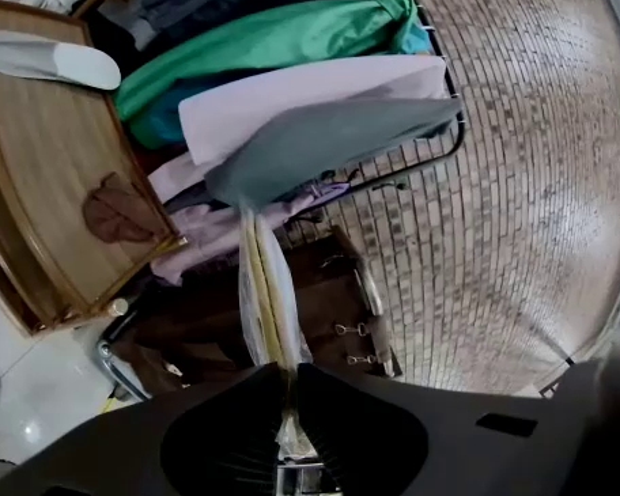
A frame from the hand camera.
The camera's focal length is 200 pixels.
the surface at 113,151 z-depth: 295 mm
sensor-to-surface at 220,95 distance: 265 mm
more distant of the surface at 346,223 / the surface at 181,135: The surface at 346,223
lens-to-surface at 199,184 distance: 448 mm
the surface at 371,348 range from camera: 416 mm
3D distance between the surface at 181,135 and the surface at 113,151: 150 mm
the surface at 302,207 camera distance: 469 mm
